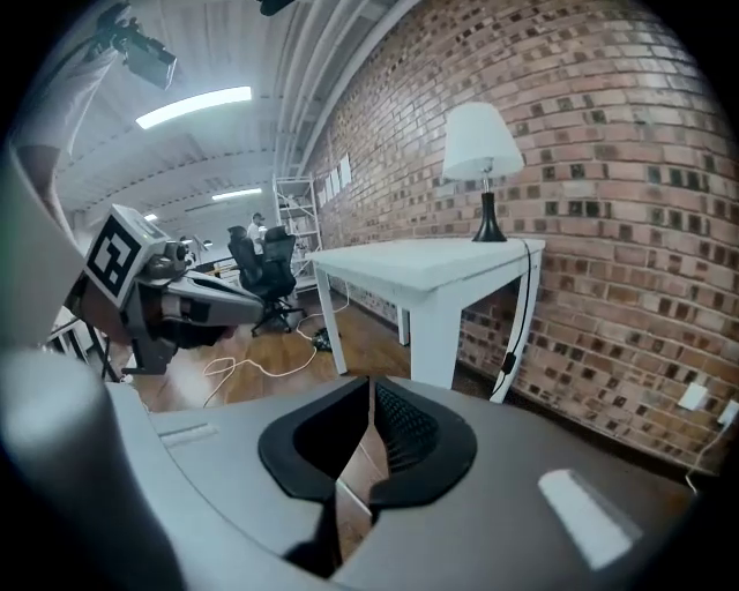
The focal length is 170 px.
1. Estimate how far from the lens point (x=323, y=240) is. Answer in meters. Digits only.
2.64
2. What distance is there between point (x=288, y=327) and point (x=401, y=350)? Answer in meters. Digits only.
1.15
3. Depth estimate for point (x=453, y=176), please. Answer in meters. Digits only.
0.41
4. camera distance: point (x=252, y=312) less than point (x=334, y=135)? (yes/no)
Yes.
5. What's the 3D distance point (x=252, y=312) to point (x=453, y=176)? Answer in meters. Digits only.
0.56
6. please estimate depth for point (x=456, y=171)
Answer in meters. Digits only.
0.38
